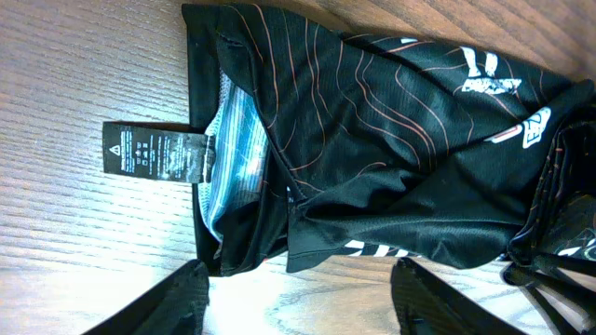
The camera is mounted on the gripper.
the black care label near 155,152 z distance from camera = 6.7 in
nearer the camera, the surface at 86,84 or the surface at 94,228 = The surface at 86,84
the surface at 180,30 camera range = 6.0 in
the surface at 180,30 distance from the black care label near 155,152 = 2.6 in
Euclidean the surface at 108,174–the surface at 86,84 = 2.0 in
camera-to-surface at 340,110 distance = 6.8 in
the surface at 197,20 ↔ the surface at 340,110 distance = 3.4 in
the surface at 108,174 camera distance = 6.7 in
